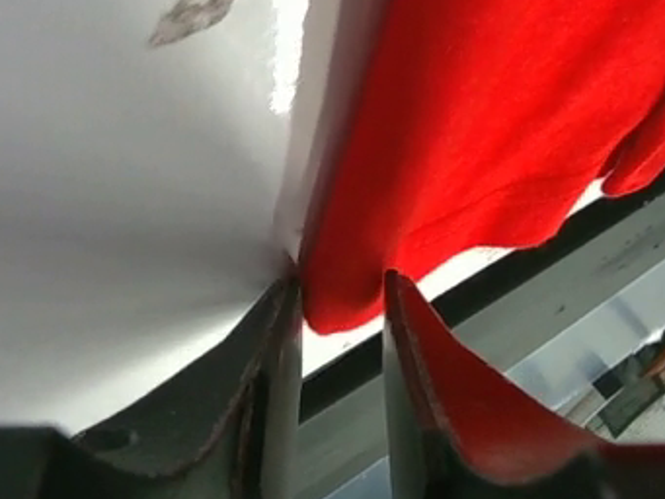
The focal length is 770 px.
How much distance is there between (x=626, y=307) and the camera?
1.641 feet

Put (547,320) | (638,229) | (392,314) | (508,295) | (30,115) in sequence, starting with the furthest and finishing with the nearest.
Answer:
(547,320), (638,229), (508,295), (392,314), (30,115)

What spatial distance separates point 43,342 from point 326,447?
17.5 cm

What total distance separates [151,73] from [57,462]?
57 millimetres

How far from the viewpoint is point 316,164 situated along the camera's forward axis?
0.124m

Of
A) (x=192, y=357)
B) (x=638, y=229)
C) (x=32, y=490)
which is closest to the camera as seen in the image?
(x=32, y=490)

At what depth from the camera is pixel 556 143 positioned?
0.161 m

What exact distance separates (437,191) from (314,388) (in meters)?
0.112

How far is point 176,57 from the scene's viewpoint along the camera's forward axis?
85 mm

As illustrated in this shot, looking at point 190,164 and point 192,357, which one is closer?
point 190,164

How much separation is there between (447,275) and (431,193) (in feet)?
0.256

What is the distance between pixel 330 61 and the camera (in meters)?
0.103

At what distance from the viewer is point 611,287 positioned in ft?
1.281

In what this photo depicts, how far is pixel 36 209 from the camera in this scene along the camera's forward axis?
0.091 metres

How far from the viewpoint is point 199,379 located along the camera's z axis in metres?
0.096

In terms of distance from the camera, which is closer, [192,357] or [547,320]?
[192,357]

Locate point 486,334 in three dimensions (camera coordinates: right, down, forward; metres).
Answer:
(0.060, 0.032, 0.297)

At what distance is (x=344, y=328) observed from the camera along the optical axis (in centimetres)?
16.1

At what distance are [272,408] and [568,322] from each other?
1.026 feet

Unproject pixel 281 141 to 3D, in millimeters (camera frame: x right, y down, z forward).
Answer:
(-7, -16, 112)

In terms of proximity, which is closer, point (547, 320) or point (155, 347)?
point (155, 347)

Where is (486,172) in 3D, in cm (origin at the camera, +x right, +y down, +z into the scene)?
(3.1, -1.6, 15.2)

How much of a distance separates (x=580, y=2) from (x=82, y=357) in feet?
0.332
